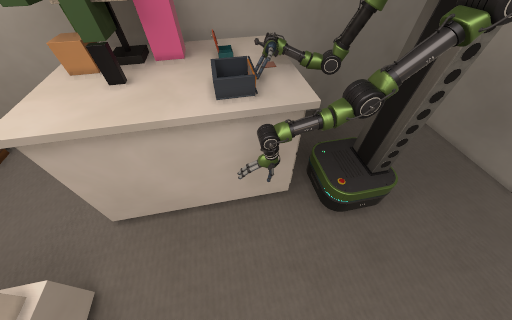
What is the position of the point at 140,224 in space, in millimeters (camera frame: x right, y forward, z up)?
(-787, 1330, -440)

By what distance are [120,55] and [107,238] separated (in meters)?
1.136

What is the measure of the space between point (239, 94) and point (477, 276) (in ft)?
5.430

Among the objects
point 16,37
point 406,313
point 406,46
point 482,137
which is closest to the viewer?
point 406,46

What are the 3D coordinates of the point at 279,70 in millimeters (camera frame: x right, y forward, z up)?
(129, 1072, 492)

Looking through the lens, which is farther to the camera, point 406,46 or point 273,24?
point 273,24

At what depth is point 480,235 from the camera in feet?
4.129

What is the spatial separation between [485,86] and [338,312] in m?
1.989

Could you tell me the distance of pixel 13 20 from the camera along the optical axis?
120.2cm

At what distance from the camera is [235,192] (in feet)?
4.448

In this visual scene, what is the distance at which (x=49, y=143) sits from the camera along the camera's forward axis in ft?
2.656

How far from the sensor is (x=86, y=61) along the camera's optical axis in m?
1.019

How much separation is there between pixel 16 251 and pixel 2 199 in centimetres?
55.3

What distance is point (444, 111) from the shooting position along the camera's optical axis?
1.827 metres

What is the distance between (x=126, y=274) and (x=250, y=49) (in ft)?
5.147

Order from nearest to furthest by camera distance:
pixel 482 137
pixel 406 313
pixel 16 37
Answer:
1. pixel 406 313
2. pixel 16 37
3. pixel 482 137

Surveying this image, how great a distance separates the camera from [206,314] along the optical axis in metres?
1.007

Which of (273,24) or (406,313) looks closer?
(406,313)

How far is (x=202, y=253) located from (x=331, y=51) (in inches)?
54.15

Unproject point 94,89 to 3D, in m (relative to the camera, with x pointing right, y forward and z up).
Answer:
(-0.790, 0.955, 0.345)

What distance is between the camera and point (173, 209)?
1361 mm

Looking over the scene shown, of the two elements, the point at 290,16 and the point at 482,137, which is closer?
the point at 290,16

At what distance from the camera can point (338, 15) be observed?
153.2 cm
